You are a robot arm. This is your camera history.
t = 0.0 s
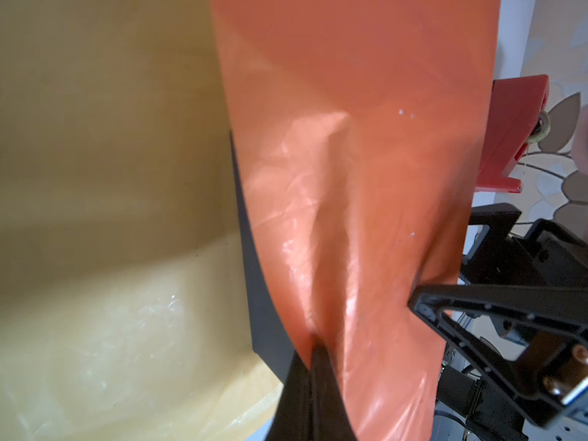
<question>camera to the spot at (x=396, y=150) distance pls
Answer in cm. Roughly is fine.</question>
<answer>The spot at (x=396, y=150) sits about 8 cm away.</answer>
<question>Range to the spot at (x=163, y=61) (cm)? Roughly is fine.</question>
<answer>That's 10 cm.</answer>
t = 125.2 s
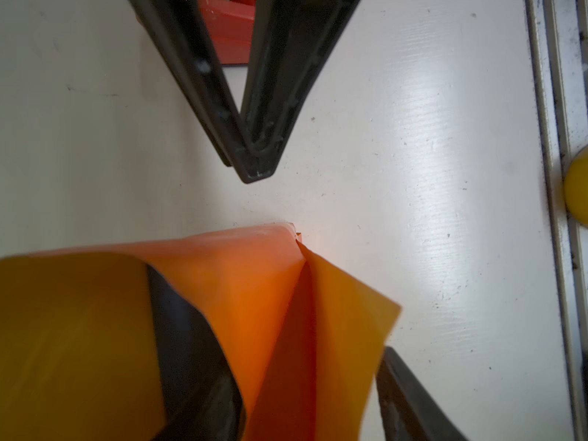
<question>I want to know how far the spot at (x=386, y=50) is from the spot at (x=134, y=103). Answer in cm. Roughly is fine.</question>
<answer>approx 27 cm</answer>
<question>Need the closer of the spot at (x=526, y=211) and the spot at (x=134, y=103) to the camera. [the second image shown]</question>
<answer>The spot at (x=526, y=211) is closest.</answer>
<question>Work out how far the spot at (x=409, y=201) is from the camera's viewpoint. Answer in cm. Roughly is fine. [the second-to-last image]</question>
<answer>Roughly 10 cm from the viewpoint.</answer>
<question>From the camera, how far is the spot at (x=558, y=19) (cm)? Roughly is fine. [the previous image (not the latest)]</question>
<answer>46 cm or so.</answer>
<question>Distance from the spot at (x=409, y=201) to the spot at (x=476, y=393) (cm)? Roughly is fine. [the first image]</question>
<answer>That's roughly 51 cm.</answer>
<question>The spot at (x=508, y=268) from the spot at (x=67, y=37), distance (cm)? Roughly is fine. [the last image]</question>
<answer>Roughly 52 cm.</answer>
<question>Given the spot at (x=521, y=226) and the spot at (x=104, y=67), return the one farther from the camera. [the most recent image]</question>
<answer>The spot at (x=104, y=67) is deeper.</answer>
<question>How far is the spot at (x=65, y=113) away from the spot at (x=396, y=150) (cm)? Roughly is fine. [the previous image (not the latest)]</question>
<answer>It's about 11 cm.</answer>
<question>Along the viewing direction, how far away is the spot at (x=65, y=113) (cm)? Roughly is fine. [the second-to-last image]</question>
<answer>I'd say 9 cm.</answer>
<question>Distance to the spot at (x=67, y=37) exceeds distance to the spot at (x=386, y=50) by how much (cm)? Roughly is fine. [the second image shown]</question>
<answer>Around 4 cm deeper.</answer>
